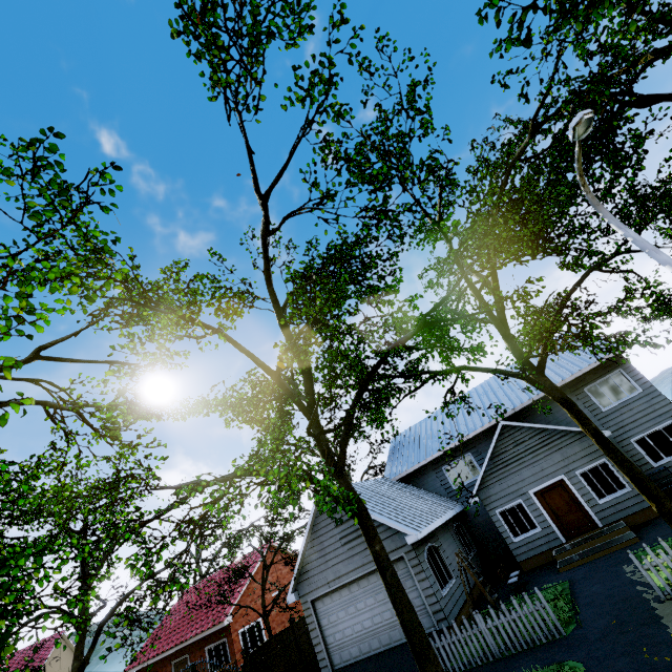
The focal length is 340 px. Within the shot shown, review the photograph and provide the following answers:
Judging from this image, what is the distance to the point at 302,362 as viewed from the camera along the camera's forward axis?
11.6 metres

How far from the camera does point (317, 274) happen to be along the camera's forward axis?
11.8 m

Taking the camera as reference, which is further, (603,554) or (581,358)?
(581,358)

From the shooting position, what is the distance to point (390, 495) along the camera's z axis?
1759cm

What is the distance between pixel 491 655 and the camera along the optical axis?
9648 mm

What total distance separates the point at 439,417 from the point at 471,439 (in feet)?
16.0

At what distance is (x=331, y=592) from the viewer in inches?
567

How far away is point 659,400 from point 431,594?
14.5 metres

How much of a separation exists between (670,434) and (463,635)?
1409 cm

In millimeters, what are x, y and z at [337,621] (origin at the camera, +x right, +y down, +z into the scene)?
(65, 11852, 13969)

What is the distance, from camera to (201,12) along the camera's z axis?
18.8 feet

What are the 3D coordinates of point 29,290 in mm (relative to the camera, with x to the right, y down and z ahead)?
(-4089, -610, 4488)

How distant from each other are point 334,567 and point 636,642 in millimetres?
10337

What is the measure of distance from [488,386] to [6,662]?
24.6m

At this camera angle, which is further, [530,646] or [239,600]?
[239,600]

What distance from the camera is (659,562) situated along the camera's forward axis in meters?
8.44

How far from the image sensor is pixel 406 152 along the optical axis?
10133 mm

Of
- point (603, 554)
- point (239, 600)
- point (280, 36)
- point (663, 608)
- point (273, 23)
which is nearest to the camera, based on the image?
point (273, 23)

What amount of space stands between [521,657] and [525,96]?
1476cm

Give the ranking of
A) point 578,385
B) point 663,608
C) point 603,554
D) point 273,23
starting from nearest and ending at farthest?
point 273,23 → point 663,608 → point 603,554 → point 578,385

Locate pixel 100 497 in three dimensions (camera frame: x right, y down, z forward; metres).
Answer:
(-7.14, 4.88, 10.17)

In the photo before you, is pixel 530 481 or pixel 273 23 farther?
pixel 530 481

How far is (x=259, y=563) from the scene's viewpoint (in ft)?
80.4
